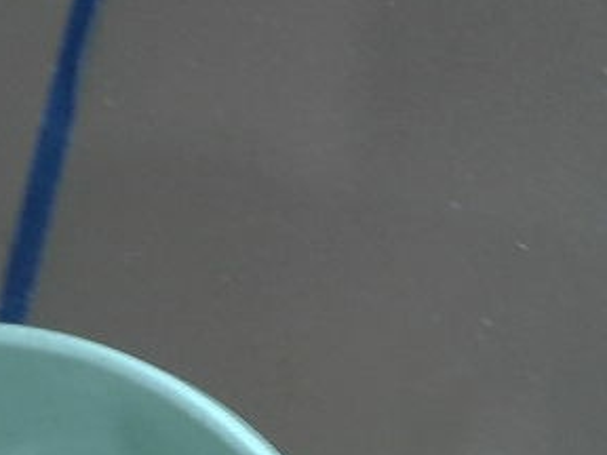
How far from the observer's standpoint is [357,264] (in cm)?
25.5

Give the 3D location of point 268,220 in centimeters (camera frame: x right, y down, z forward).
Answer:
(-0.9, -0.2, 26.1)

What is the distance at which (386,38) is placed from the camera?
26.0 centimetres

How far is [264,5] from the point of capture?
0.879ft

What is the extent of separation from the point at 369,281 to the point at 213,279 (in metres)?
0.042

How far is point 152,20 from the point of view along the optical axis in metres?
0.274

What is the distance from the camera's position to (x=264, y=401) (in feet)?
0.842

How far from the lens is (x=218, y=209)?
265mm

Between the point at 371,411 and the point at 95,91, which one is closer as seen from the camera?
the point at 371,411

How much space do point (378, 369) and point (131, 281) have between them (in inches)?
2.82

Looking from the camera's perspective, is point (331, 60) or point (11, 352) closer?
point (11, 352)

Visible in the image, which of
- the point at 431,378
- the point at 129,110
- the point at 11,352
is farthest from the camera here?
the point at 129,110

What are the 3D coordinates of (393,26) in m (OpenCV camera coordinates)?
(0.024, -0.054, 0.260)

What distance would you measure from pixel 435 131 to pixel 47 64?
0.113 meters

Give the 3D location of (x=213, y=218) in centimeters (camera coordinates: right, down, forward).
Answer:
(-2.4, -0.3, 26.5)

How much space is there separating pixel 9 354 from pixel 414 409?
4.29 inches

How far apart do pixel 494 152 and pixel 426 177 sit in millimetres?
18

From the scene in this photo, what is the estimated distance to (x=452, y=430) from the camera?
0.808 ft

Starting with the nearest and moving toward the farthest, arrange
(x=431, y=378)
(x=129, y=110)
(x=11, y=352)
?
(x=11, y=352) → (x=431, y=378) → (x=129, y=110)

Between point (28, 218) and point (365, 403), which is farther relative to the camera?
point (28, 218)

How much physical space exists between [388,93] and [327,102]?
17mm

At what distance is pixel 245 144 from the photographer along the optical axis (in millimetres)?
265

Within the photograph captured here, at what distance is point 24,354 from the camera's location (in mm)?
182
